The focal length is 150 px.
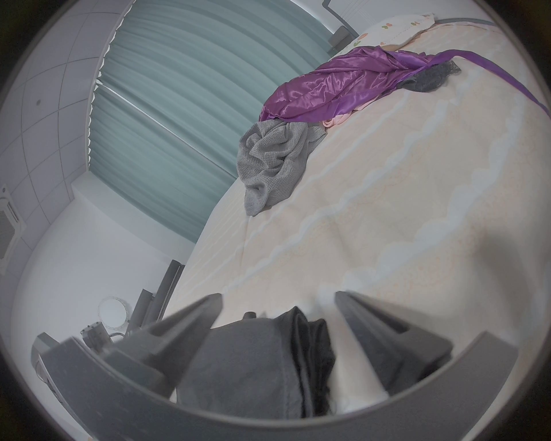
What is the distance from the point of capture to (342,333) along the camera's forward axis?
7.4cm

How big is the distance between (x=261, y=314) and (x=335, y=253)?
0.324 feet

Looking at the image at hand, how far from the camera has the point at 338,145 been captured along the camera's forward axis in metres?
0.201

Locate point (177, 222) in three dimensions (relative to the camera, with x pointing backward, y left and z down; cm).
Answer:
(-212.6, 157.3, 2.3)

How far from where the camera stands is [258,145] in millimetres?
238

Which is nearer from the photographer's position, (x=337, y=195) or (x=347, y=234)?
(x=347, y=234)

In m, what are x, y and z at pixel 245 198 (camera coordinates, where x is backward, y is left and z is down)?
(-0.346, 0.071, -0.051)

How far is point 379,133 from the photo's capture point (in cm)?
13.7

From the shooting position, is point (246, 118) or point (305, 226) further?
point (246, 118)

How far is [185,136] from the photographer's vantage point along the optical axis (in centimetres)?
129.3

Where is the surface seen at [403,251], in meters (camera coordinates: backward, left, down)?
(-0.072, -0.078, 0.018)

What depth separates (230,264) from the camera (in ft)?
0.919

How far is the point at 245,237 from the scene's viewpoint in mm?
293

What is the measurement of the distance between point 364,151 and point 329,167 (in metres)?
0.052

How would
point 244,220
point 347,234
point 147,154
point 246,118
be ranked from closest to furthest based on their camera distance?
point 347,234 → point 244,220 → point 246,118 → point 147,154

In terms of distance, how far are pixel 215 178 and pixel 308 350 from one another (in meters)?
1.804

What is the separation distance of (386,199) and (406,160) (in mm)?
43

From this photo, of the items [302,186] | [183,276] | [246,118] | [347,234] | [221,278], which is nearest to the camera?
[347,234]

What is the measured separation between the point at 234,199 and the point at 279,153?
50.2 cm

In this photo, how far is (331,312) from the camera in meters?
0.088

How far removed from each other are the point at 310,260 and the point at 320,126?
279 millimetres

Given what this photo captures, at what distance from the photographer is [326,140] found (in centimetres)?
24.5

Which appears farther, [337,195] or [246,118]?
[246,118]
